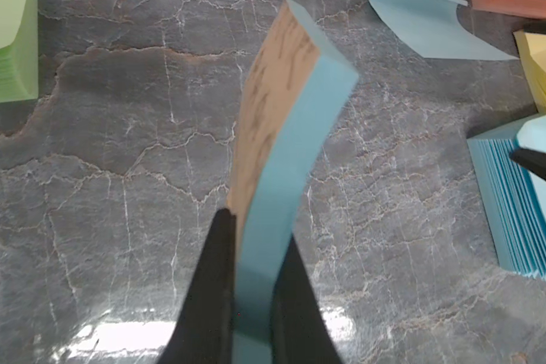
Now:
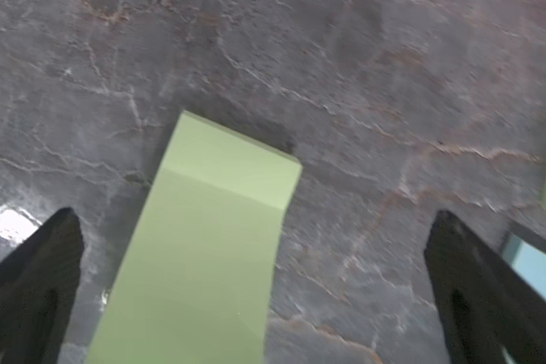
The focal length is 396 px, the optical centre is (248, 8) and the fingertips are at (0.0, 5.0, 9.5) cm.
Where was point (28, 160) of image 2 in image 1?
out of view
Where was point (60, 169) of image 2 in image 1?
out of view
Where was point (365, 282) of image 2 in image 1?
[138, 2]
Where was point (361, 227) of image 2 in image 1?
out of view
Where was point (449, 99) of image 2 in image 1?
out of view
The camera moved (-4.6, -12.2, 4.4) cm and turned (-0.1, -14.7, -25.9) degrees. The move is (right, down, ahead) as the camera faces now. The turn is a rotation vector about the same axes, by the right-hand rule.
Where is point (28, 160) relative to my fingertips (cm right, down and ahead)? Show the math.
In image 1: out of view, so can't triangulate
Depth by eye ≈ 14.8 cm
Right of the camera ≈ -8.2 cm
Down from the camera ≈ 5.3 cm
From the fingertips = (right, down, depth) - fingertips = (-8.2, 5.3, 14.8) - (0.0, 5.0, 9.5) = (-8.2, 0.3, 5.3) cm
Is that point where the fingertips would close? no
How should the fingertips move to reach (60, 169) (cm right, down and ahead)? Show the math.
In image 1: out of view, so can't triangulate
Depth by eye ≈ 14.9 cm
Right of the camera ≈ -7.1 cm
Down from the camera ≈ 5.7 cm
From the fingertips = (right, down, depth) - fingertips = (-7.1, 5.7, 14.9) - (0.0, 5.0, 9.5) = (-7.1, 0.7, 5.4) cm
Is that point where the fingertips would close? no
